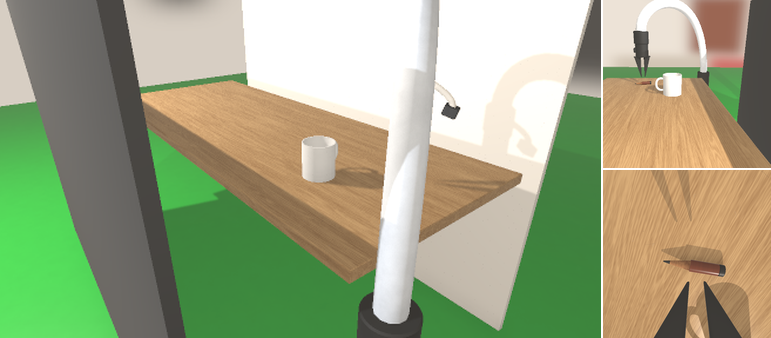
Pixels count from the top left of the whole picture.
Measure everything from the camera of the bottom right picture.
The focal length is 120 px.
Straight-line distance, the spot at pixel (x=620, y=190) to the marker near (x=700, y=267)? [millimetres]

around 144 mm

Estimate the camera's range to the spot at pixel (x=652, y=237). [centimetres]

around 17.7 cm

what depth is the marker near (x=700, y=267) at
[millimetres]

around 169 mm

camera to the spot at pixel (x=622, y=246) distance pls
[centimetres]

around 18.4 cm

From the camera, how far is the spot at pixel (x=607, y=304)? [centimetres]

around 21.7 cm

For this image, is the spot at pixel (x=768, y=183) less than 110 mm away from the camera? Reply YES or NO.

NO

